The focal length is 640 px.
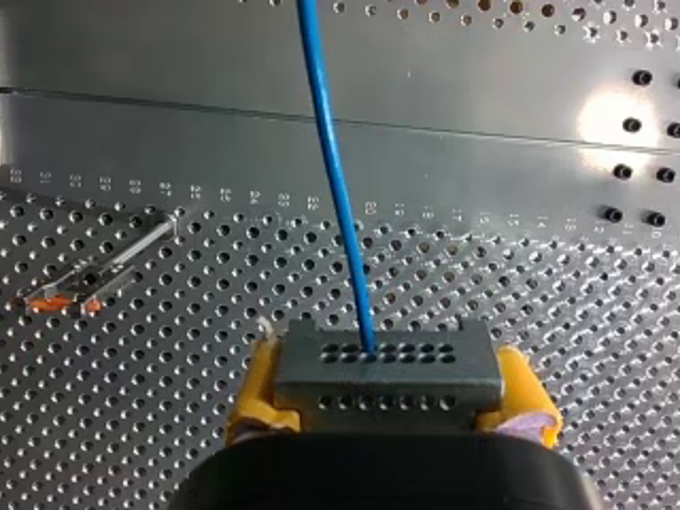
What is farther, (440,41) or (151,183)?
(151,183)

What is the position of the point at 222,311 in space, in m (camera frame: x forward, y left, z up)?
(0.471, 0.086, -0.041)

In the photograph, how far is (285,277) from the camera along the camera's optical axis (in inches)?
18.04

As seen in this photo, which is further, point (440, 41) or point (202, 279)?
point (202, 279)

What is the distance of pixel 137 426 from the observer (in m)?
0.500

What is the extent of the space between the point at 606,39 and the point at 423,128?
0.127m

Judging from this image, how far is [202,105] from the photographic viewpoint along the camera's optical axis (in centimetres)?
42.8

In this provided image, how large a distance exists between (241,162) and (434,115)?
0.133m

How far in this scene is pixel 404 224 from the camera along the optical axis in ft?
1.454

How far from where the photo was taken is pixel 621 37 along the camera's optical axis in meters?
0.402

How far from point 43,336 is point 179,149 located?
176 mm

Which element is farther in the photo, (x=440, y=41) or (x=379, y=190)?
(x=379, y=190)

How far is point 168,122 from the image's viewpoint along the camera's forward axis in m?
0.432

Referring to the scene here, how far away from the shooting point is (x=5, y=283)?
0.469m

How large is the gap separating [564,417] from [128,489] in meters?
0.345

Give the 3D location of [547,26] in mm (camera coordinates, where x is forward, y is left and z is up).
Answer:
(403, -131, 144)

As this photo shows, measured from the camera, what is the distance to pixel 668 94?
0.410 metres
